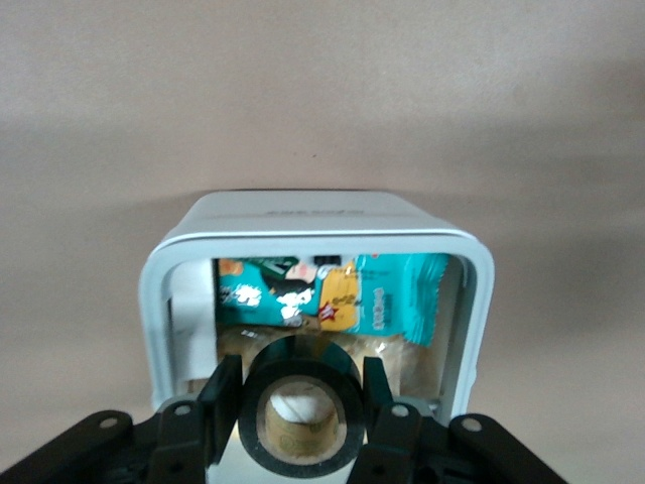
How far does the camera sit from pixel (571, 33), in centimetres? Roughly 26.0 centimetres from the viewpoint.
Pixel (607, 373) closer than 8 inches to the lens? no
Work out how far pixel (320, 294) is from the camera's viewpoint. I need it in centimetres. I'd say 18.1 centimetres.
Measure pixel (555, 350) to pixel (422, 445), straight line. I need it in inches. Approximately 12.0 inches.
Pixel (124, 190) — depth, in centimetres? 25.0 centimetres.
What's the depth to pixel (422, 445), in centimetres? Roughly 10.7 centimetres.
